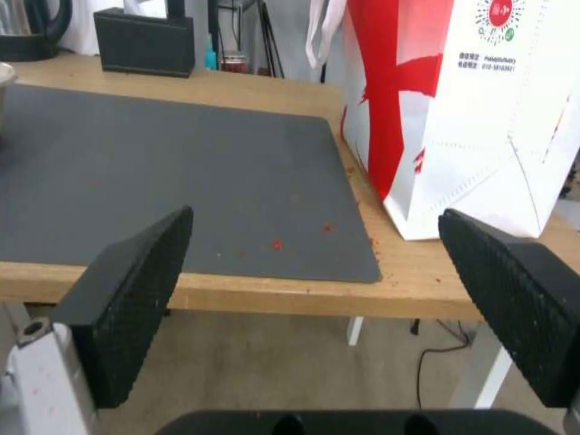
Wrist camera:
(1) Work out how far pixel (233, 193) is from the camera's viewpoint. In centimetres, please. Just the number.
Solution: 38.1
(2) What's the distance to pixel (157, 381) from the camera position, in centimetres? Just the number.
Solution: 109.3
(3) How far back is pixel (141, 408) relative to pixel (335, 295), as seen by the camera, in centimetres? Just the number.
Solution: 74.0
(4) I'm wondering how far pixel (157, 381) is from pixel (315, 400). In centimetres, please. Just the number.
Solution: 59.3
